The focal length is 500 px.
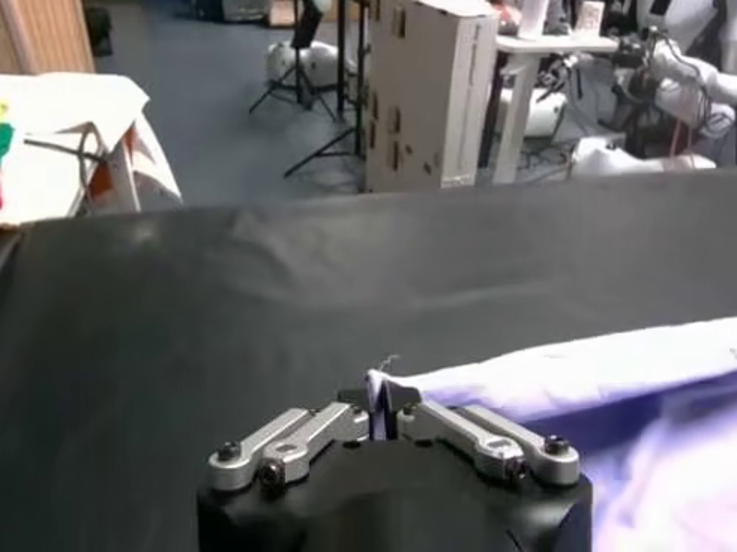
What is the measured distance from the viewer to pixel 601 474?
0.29m

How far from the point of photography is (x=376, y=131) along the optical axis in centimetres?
187.1

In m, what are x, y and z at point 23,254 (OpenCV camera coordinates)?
(-0.330, -0.021, 0.460)

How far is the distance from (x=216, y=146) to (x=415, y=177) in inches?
59.28

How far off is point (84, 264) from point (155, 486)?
0.837 ft

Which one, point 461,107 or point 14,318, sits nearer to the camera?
point 14,318

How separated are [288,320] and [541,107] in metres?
2.83

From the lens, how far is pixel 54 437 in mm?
308

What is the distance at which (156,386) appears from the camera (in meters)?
0.34

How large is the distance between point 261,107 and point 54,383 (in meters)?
3.14

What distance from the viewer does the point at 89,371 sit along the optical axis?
352mm

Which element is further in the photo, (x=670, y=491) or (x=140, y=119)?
(x=140, y=119)

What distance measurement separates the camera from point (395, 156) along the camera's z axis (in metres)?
1.72

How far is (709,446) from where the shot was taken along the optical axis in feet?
1.00

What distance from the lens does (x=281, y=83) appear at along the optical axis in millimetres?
3360

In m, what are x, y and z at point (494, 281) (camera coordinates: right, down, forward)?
(0.117, 0.005, 0.462)

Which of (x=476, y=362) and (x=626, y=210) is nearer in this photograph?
(x=476, y=362)
